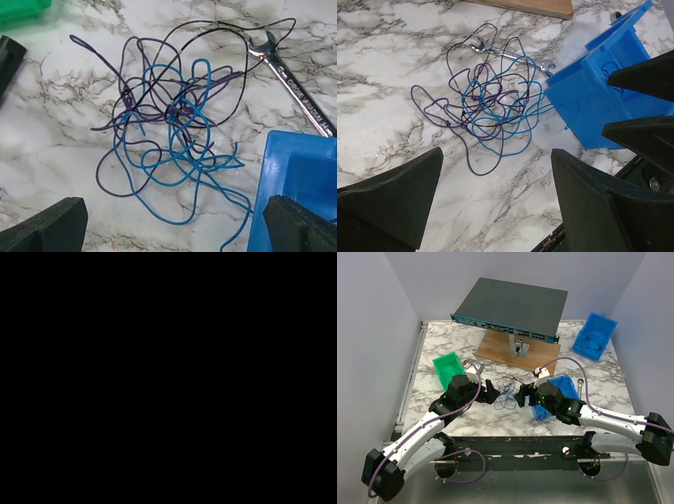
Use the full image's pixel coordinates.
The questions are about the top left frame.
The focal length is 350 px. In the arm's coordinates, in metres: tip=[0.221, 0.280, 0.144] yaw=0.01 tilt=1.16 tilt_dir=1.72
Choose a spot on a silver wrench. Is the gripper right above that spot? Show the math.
Silver wrench: at (298, 94)
Spot straight below the gripper: (233, 226)
Error right in the image ≈ 0.058 m
Error up in the image ≈ 0.100 m
Image right, in the arm's axes = (cos(yaw), sin(yaw)) = (cos(0.01), sin(0.01)) = (1.000, 0.010)
Image up, in the arm's axes = (-sin(yaw), cos(yaw)) = (-0.010, 1.000)
Move = error right × image right + error up × image up = 0.058 × (1.000, 0.010) + 0.100 × (-0.010, 1.000) = (0.057, 0.101) m
Goal = tip + move = (0.221, 0.280) + (0.057, 0.101) = (0.278, 0.381) m
Length of the move = √(0.057² + 0.101²) = 0.116 m
Lined up (within 0.02 m)? 0.116 ≥ 0.02, so no
